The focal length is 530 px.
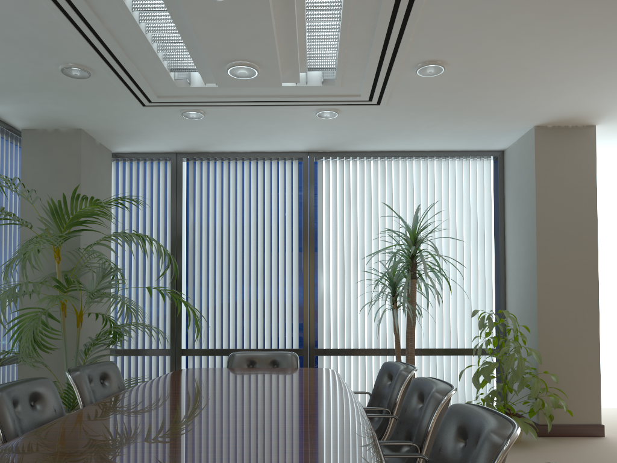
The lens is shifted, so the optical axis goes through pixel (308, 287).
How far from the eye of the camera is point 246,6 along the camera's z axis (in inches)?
110

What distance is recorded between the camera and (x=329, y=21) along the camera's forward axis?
10.9 feet

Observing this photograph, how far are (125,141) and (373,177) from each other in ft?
9.16

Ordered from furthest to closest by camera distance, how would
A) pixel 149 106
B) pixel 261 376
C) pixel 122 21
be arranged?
pixel 149 106 > pixel 261 376 > pixel 122 21

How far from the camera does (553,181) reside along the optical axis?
5225 millimetres

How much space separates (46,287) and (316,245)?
2898mm

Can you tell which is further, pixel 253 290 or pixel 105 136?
pixel 253 290

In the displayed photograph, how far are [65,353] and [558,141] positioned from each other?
16.2ft

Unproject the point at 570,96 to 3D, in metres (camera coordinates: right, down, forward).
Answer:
(2.22, -1.62, 4.49)

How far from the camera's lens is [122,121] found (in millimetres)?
5084

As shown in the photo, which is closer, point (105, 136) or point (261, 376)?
point (261, 376)

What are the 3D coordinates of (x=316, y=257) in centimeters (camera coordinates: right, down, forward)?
(9, -36, 623)

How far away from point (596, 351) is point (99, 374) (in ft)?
14.8

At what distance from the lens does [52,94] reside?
14.6 ft

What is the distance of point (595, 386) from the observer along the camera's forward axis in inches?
203

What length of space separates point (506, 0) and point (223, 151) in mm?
3669

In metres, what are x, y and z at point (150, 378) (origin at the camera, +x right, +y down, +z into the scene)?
(-1.84, 1.06, 6.21)

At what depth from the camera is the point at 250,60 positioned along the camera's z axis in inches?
135

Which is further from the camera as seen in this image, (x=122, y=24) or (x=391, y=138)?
(x=391, y=138)

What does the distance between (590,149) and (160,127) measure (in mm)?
4242

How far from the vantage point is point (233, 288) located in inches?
243

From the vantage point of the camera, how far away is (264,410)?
8.81ft

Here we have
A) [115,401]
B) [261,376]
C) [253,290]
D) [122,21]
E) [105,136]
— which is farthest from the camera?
[253,290]
